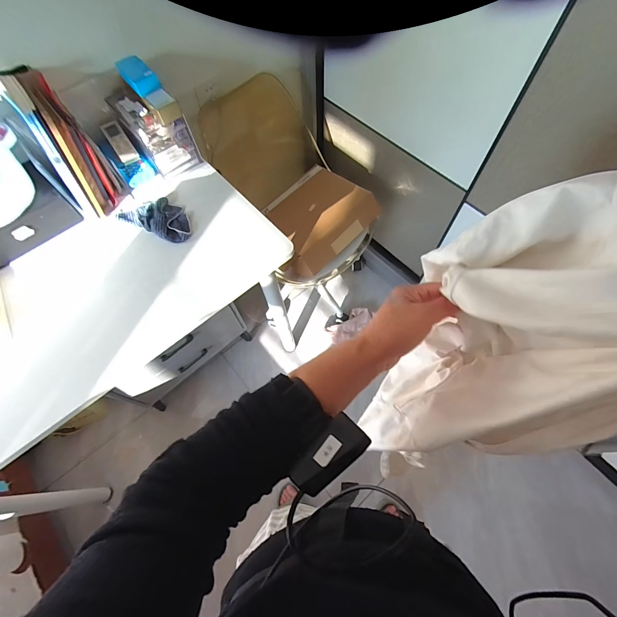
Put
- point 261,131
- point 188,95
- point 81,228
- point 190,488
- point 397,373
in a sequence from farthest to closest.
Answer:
1. point 261,131
2. point 188,95
3. point 81,228
4. point 397,373
5. point 190,488

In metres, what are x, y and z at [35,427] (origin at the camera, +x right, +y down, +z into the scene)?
(-0.516, 0.225, 0.609)

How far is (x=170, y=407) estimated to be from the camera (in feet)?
4.58

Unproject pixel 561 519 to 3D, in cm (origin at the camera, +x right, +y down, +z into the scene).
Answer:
(88.7, 73.9, 112.9)

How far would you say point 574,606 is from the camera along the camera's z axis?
1.05m

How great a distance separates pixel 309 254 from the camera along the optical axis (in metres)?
1.03

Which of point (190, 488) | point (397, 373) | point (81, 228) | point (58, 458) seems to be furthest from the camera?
point (58, 458)

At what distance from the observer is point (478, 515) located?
1.17 m

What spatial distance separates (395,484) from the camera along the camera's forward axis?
1.21 m

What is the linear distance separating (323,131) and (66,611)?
144.7 cm

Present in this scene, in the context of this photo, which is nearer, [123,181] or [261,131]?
[123,181]

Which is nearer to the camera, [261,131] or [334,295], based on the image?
[261,131]

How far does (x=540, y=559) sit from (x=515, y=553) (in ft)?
0.30

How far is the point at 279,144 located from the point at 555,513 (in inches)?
64.36

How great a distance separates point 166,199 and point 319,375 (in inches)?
28.97

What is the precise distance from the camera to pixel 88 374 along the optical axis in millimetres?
673

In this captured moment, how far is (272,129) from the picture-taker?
1.12 metres

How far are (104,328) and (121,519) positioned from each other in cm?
60.9

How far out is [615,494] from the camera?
1185 millimetres

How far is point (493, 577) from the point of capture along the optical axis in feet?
3.68

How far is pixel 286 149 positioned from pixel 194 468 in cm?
119.6

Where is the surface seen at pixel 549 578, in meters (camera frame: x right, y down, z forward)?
(0.823, 0.922, 1.100)

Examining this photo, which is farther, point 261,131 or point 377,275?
point 377,275
